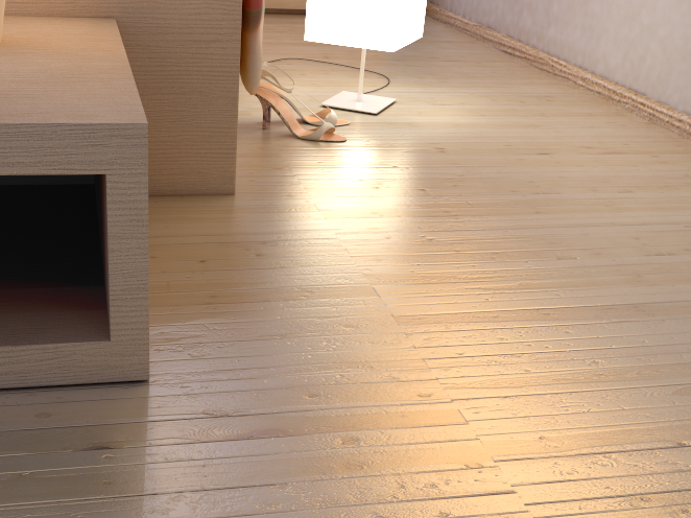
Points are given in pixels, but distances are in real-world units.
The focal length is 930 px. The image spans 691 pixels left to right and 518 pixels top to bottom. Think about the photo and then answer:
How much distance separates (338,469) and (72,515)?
0.27 meters

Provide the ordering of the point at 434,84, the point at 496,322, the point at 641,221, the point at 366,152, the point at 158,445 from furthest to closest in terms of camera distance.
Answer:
1. the point at 434,84
2. the point at 366,152
3. the point at 641,221
4. the point at 496,322
5. the point at 158,445

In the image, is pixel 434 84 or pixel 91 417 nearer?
pixel 91 417

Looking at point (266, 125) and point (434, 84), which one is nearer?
point (266, 125)

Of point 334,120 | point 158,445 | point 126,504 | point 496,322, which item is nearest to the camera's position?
point 126,504

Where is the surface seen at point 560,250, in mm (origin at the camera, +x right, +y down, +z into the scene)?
(353, -14, 1556)

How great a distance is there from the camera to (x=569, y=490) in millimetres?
941

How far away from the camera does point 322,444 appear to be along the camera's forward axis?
3.19ft

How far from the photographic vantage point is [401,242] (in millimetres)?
1528

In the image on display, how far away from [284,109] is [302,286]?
2.72 feet

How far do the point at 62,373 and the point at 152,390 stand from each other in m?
0.10

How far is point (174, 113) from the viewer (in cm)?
159

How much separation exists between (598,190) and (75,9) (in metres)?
1.04

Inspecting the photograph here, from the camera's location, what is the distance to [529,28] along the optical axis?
311 cm

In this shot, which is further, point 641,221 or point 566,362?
point 641,221

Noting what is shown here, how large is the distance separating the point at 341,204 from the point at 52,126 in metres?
0.82

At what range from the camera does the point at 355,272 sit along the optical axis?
140cm

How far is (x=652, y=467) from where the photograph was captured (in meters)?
0.99

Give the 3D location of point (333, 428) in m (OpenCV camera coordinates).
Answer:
(-0.01, 0.18, 1.00)

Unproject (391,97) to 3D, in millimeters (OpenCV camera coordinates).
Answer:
(121, -426, 2488)

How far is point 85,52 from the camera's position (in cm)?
124

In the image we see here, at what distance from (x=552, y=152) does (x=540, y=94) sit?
0.60 meters

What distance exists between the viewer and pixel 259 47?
1.68 metres
